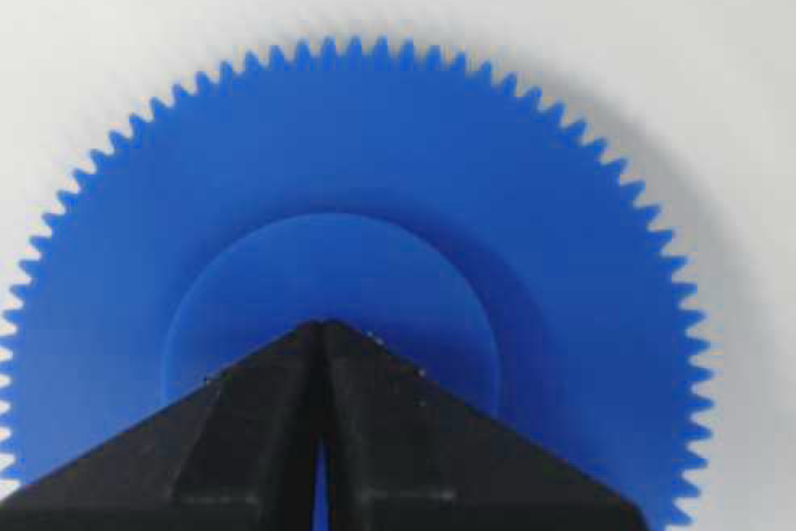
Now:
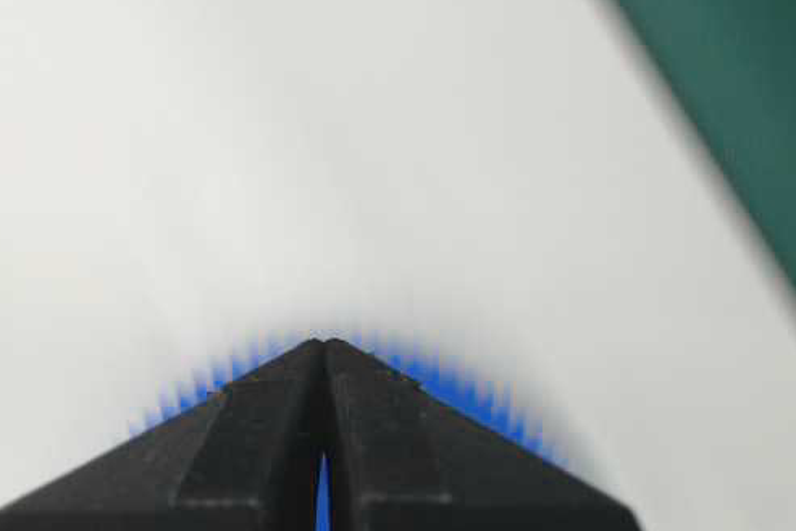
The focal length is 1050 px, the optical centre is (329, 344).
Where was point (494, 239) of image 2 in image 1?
[607, 2]
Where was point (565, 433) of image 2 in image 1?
[735, 278]
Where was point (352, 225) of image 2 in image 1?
[394, 12]
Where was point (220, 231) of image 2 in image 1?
[207, 52]
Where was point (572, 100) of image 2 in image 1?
out of view
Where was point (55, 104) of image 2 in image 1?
out of view
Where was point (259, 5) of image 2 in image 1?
out of view
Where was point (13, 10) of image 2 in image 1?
out of view
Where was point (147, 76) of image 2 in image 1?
out of view
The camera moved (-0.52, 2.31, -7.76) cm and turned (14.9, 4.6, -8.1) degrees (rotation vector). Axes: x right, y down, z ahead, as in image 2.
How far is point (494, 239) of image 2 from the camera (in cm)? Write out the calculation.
In image 1: (607, 2)
Lens distortion: small
Corrected for the turn = (607, 2) rotated by (-14.9, -4.6, 8.1) degrees = (532, 323)
Disparity in y = 323 - 239 = 84 px
Pixels from centre = 323 - 344 = -21 px
Depth = (focal length * move down - pixels from centre * move ahead) / disparity = (1050 * 2.31 - (-21) * (-7.76)) / 84 = (2425.5 - 162.96) / 84 = 2262.54 / 84 = 26.9 cm
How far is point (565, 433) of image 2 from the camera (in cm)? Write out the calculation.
In image 1: (735, 278)
Lens distortion: small
Corrected for the turn = (735, 278) rotated by (-14.9, -4.6, 8.1) degrees = (635, 604)
Disparity in y = 604 - 433 = 171 px
Pixels from centre = 604 - 344 = 260 px
Depth = (focal length * move down - pixels from centre * move ahead) / disparity = (1050 * 2.31 - 260 * (-7.76)) / 171 = (2425.5 - (-2017.6)) / 171 = 4443.1 / 171 = 26.0 cm
